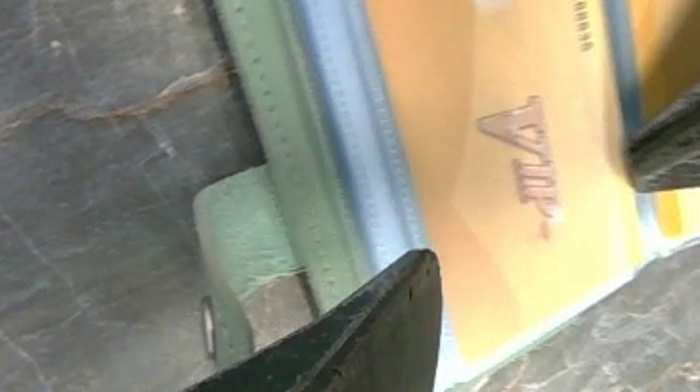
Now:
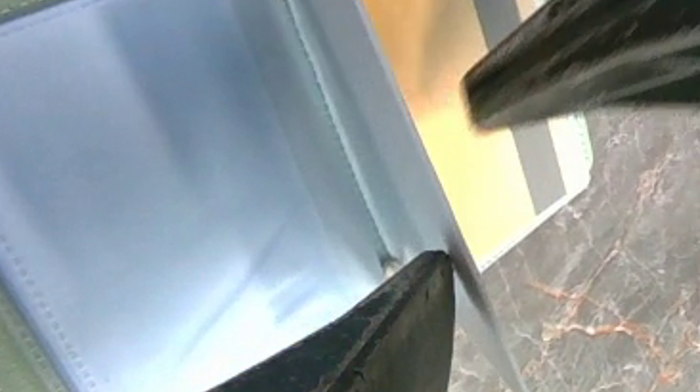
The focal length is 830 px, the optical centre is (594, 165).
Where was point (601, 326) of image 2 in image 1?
out of view
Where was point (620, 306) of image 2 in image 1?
out of view
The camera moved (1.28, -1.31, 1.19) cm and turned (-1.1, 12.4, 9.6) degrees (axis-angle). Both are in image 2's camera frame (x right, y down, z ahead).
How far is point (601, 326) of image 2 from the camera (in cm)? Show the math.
Same point in image 1: out of view, so can't triangulate
Depth ≈ 28.1 cm
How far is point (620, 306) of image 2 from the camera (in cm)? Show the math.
Same point in image 1: out of view, so can't triangulate
Depth ≈ 29.0 cm
